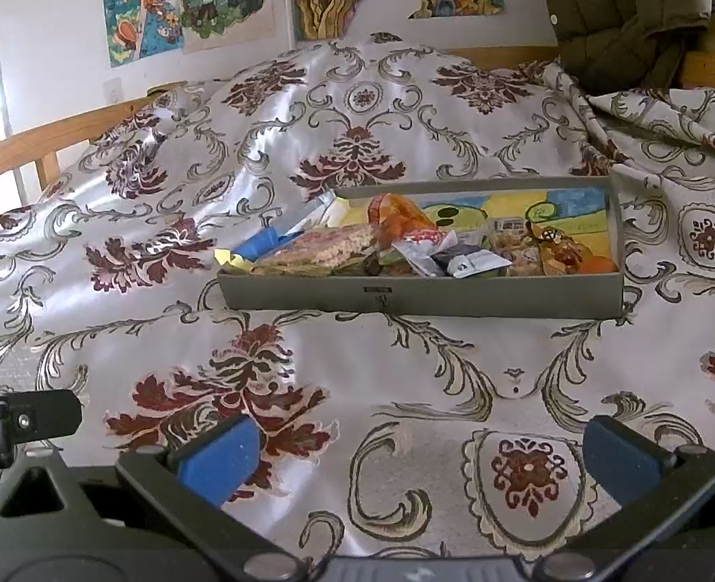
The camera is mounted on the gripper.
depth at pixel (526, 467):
212 mm.
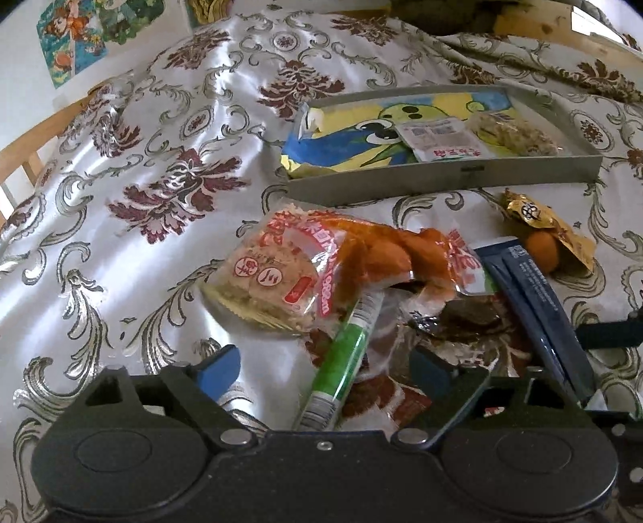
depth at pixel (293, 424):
133 mm.
